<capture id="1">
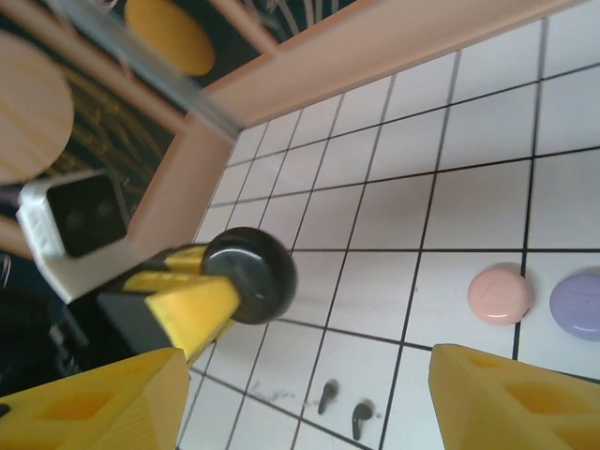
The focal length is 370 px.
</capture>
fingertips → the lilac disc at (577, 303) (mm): 267
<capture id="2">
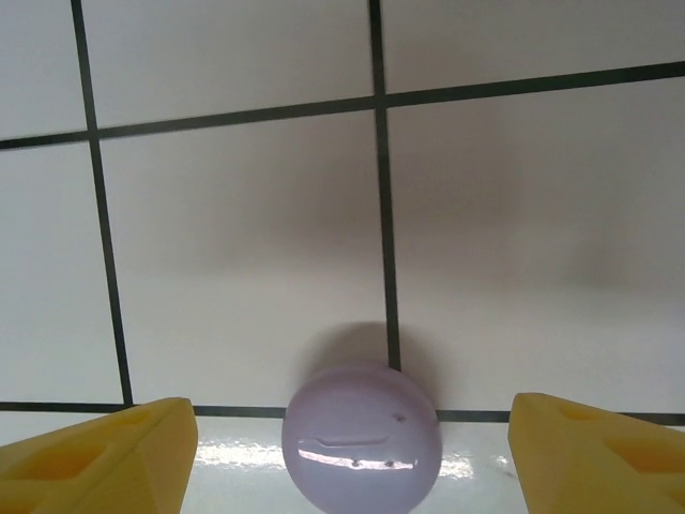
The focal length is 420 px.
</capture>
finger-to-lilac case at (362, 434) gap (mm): 35
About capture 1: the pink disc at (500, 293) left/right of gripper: right
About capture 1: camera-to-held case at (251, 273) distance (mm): 166
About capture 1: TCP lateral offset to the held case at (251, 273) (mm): 24 left
